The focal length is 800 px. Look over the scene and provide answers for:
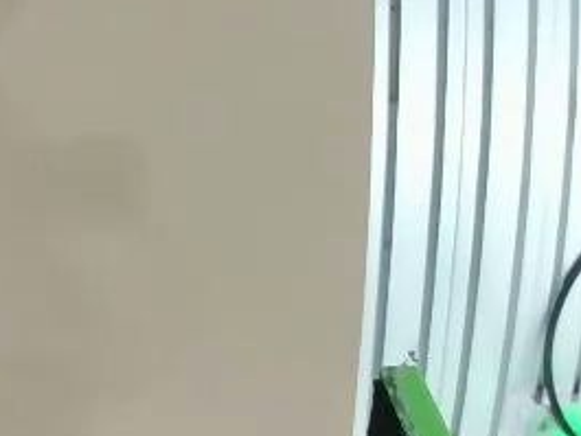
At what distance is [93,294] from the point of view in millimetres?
327

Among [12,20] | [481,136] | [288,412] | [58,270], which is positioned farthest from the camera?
[481,136]

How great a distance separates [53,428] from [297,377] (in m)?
0.111

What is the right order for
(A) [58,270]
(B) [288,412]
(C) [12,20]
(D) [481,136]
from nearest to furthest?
(C) [12,20]
(A) [58,270]
(B) [288,412]
(D) [481,136]

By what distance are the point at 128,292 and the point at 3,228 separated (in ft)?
0.194

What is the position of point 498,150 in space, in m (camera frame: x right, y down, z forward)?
(0.134, -0.042, 0.496)

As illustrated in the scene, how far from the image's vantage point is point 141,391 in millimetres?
339

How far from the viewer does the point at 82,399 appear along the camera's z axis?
33.7 cm

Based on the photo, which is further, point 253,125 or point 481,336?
point 481,336

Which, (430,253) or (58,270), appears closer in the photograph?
(58,270)

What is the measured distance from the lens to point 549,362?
526mm

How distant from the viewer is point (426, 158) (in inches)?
19.32

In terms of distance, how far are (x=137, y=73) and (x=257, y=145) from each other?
0.186ft

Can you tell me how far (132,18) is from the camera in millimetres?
304

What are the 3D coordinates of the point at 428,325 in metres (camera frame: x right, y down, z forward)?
(0.092, 0.070, 0.516)

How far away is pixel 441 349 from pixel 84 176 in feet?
0.972

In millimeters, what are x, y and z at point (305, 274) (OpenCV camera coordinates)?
(7, 24, 337)

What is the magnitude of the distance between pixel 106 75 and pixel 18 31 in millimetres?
40

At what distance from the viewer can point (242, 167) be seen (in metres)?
0.323

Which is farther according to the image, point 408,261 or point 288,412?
point 408,261

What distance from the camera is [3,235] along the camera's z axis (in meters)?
0.316

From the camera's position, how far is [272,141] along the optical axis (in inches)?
12.70

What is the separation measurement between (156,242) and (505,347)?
29.7 centimetres
